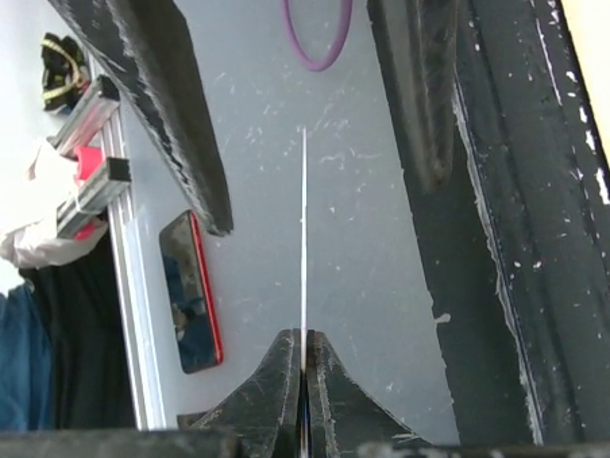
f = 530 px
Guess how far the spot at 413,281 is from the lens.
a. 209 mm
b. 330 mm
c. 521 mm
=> b.
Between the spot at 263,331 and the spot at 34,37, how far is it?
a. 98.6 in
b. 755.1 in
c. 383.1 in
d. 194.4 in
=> a.
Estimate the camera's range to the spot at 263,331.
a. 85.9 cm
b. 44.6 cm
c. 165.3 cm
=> b.
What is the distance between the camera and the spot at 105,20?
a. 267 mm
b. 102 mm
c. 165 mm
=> b.
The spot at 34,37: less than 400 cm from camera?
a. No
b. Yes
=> b.
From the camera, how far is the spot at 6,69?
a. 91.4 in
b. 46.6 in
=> a.
